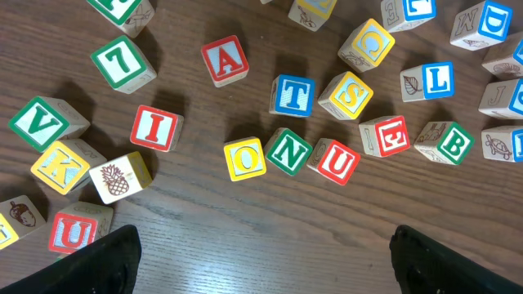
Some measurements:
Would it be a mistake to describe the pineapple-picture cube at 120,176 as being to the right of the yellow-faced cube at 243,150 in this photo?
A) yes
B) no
A)

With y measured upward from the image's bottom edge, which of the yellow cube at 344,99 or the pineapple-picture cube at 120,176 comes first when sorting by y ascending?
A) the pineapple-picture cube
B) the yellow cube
A)

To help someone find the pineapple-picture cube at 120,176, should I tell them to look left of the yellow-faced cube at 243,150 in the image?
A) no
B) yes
B)

